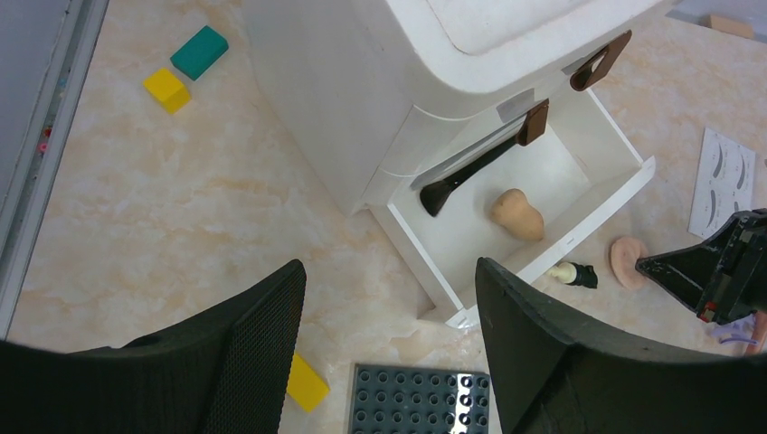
Which side, right or left, should the arm veer to deliberately nudge the drawer at (579, 172)? Right
If the image were rotated by four quarter turns, would the drawer at (579, 172) sit on the right or left? Right
